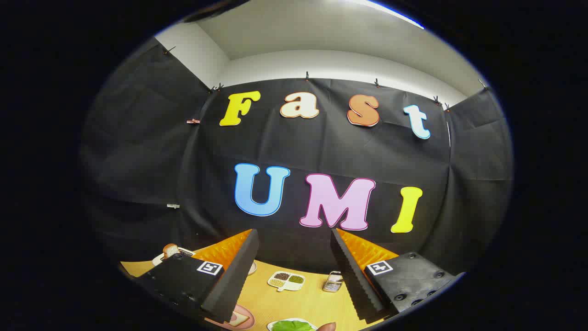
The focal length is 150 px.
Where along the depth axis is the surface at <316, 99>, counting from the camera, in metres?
Approximately 0.80 metres.
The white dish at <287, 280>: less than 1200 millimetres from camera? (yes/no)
yes
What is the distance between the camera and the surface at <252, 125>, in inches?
Approximately 33 inches.
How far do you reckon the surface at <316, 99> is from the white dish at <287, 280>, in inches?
I'd say 45 inches.
